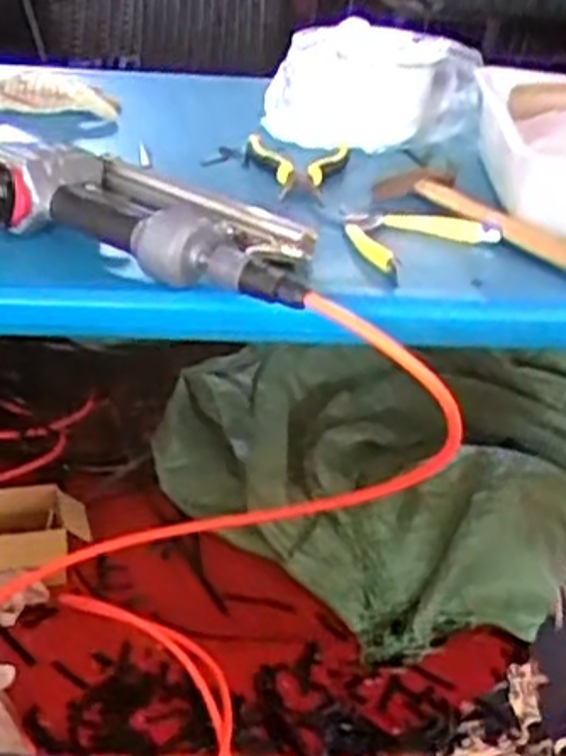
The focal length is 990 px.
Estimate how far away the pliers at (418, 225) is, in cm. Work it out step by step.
Opposite edges: (350, 243), (501, 238)
Real size across the line of sight ≈ 12.5 cm
Size in pixels = √((501 - 350)² + (243 - 238)²) = 151 px
Distance = focal length · real size / size in pixels = 990 · 12.5 / 151 = 82.0 cm
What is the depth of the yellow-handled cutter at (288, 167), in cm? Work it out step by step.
Opposite edges: (246, 143), (348, 160)
Real size across the line of sight ≈ 9.7 cm
Size in pixels = √((348 - 246)² + (160 - 143)²) = 103 px
Distance = focal length · real size / size in pixels = 990 · 9.7 / 103 = 93.2 cm
